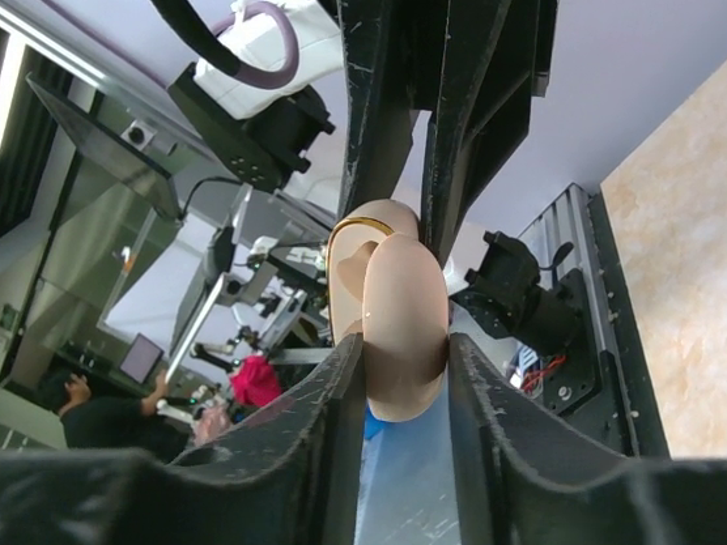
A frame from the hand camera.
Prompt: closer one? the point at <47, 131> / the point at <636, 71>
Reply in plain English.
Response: the point at <636, 71>

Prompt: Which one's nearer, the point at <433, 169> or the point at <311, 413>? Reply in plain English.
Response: the point at <311, 413>

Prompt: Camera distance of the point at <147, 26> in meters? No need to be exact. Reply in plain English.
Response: Roughly 0.84m from the viewpoint.

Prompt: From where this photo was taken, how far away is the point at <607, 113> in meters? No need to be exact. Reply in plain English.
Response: The depth is 0.75m.

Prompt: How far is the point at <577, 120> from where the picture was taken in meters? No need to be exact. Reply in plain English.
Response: It's roughly 0.76m from the lens.

